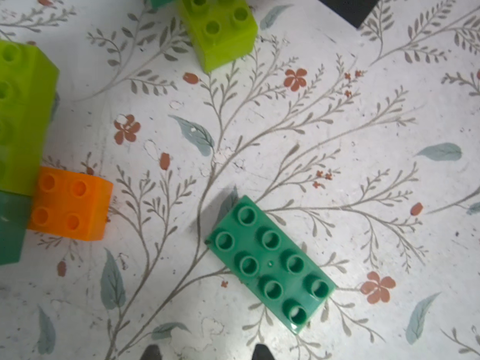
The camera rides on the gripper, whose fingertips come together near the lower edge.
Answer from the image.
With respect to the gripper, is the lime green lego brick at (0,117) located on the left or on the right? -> left
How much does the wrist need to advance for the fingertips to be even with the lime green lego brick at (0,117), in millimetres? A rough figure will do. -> 60
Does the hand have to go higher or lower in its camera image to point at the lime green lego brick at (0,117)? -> up
